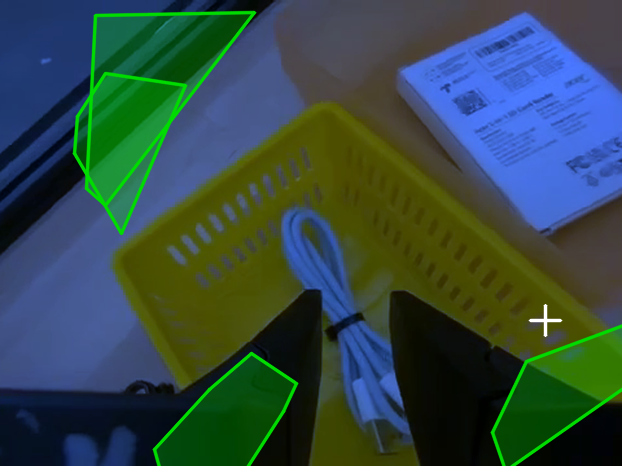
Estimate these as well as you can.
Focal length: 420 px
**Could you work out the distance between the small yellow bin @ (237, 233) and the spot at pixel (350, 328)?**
2.5 in.

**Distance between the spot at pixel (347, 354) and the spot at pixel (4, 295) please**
7.1 in.

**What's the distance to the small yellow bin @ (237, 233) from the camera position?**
7.4 in.

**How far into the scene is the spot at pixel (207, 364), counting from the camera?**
6.2 in.

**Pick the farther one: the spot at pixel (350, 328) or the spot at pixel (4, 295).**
The spot at pixel (4, 295).

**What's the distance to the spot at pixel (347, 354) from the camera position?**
6.8 in.

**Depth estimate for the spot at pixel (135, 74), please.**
10.5 in.

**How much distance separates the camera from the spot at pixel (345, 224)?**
8.1 in.

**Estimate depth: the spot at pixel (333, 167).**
7.7 in.

